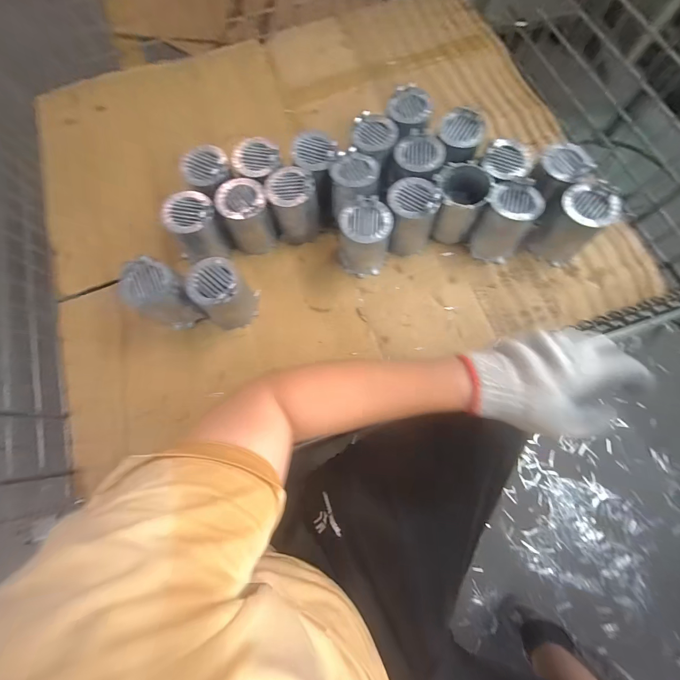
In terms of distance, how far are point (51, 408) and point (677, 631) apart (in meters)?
1.391

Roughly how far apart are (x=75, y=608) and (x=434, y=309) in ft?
1.925

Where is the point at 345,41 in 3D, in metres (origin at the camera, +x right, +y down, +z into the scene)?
(0.012, -0.720, 0.769)

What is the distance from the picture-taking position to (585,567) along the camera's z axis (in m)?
0.785

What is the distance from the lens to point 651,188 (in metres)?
0.569

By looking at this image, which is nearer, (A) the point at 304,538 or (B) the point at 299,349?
(A) the point at 304,538

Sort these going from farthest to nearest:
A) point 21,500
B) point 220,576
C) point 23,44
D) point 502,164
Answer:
point 23,44
point 502,164
point 21,500
point 220,576

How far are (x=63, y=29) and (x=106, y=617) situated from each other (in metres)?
1.205

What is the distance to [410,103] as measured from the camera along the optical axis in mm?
584

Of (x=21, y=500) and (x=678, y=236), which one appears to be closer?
(x=21, y=500)

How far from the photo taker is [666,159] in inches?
20.87

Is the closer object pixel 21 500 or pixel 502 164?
pixel 21 500

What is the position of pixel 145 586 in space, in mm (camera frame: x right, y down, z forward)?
(-80, 102, 132)

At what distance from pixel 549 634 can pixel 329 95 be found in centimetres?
127.0

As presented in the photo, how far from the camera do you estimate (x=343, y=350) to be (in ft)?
1.963

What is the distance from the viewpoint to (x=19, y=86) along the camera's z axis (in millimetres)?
736

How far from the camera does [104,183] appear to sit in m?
0.656

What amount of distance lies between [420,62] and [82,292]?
0.901 m

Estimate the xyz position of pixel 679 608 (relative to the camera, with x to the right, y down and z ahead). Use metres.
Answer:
(0.791, 0.625, 0.742)

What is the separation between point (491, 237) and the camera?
58.9 centimetres

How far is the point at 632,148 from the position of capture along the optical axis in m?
0.576

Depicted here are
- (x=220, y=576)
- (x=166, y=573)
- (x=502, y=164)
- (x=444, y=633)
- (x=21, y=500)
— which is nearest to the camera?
(x=166, y=573)

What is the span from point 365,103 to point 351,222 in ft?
1.256
